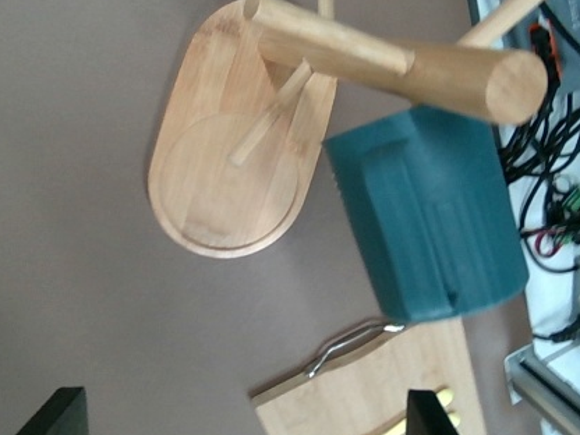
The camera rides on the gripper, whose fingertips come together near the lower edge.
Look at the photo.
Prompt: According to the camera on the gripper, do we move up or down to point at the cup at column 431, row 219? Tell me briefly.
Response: Up, toward the cup at column 431, row 219.

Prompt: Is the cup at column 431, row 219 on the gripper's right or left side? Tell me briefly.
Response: Confirmed: right.

